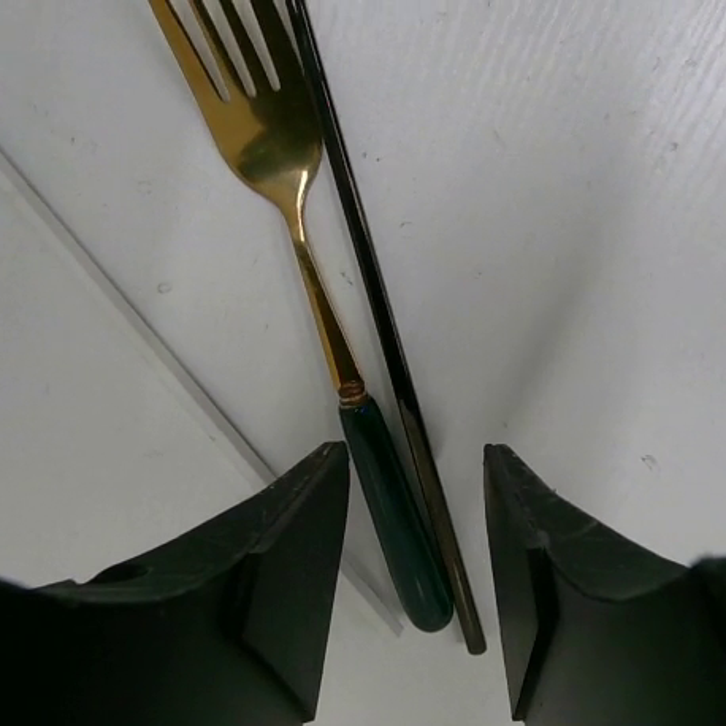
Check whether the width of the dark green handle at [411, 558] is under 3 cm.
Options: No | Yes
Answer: Yes
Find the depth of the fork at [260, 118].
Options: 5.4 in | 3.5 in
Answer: 5.4 in
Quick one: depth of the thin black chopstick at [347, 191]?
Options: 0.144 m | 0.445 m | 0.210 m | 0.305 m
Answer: 0.144 m
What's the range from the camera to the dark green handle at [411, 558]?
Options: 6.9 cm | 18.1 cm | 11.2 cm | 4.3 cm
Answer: 18.1 cm
